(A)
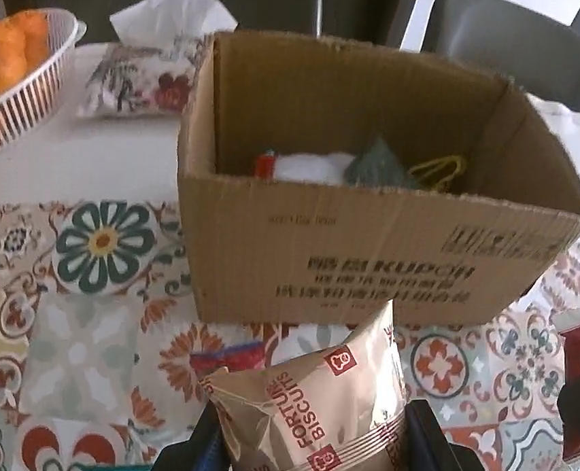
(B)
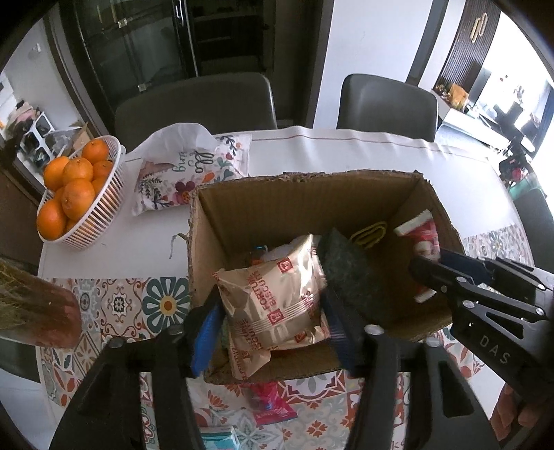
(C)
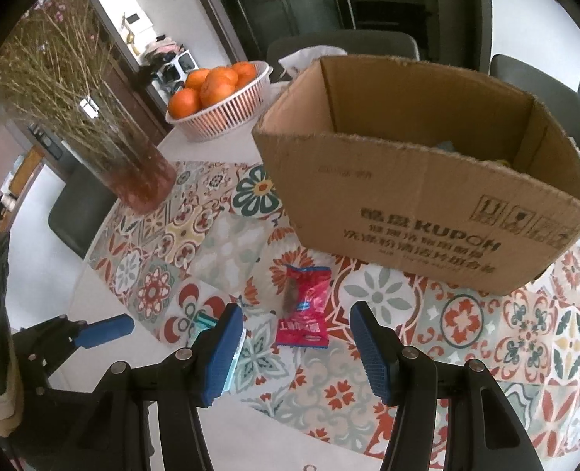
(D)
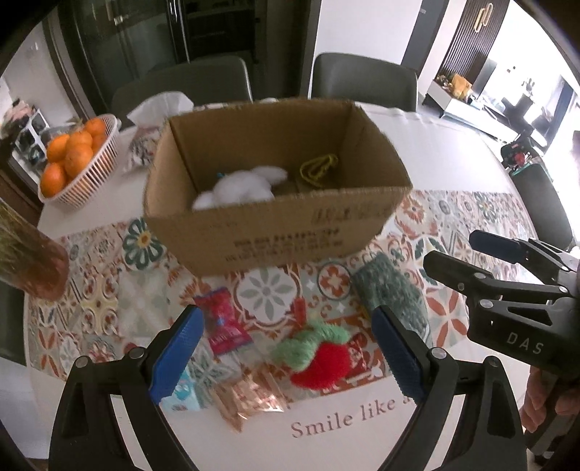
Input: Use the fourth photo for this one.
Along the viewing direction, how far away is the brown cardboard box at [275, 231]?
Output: 199 millimetres
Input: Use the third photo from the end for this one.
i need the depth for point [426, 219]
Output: 138 millimetres
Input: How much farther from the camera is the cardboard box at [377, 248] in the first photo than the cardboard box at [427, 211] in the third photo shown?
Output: 94 millimetres
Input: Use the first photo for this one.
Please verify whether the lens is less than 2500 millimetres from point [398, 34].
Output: Yep
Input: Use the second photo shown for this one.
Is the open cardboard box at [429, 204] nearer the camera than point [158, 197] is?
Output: Yep
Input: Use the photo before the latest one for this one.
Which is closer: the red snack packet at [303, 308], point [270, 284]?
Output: The red snack packet at [303, 308]
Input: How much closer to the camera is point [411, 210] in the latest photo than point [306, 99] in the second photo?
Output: 828 millimetres
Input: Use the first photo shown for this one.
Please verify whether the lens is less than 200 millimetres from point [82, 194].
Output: Nope
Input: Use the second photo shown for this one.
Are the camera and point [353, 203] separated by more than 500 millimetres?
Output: Nope
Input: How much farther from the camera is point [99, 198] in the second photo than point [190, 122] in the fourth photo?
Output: 38 millimetres
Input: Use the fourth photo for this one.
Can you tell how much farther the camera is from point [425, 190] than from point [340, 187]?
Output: 50 millimetres
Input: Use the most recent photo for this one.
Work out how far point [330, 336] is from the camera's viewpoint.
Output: 218 millimetres
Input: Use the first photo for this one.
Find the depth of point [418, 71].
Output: 288 millimetres
